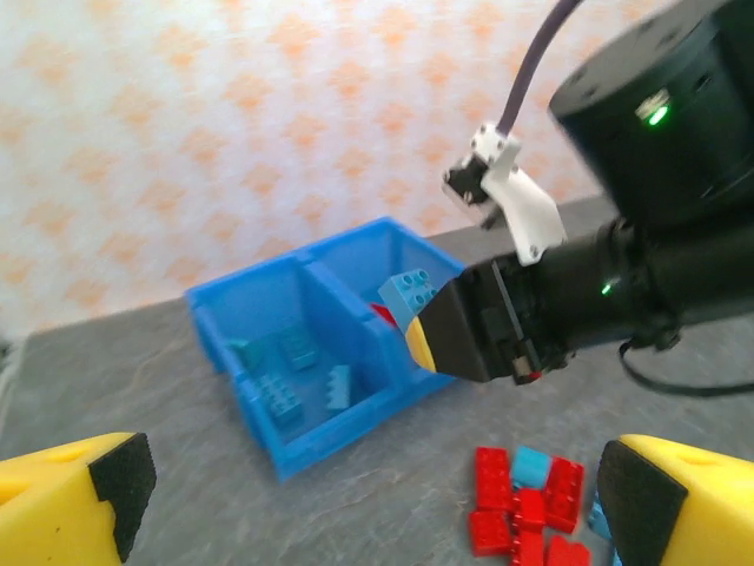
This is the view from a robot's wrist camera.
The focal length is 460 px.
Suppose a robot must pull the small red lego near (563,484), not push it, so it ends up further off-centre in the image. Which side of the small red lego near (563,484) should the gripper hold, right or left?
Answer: Right
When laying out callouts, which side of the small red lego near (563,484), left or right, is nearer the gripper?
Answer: Left
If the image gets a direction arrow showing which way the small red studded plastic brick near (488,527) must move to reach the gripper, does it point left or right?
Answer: Left
